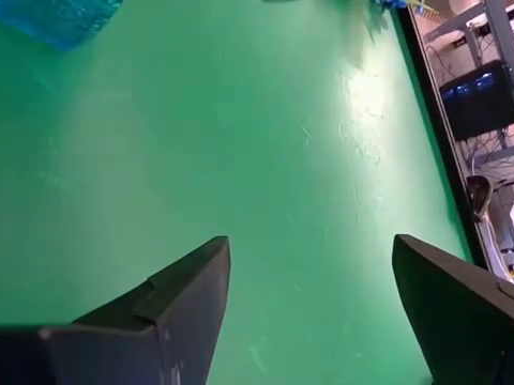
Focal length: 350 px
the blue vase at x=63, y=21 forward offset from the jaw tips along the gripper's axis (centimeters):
10.3
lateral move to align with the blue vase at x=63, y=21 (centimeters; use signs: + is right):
-12.7
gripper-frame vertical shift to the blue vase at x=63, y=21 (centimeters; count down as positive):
-7.6
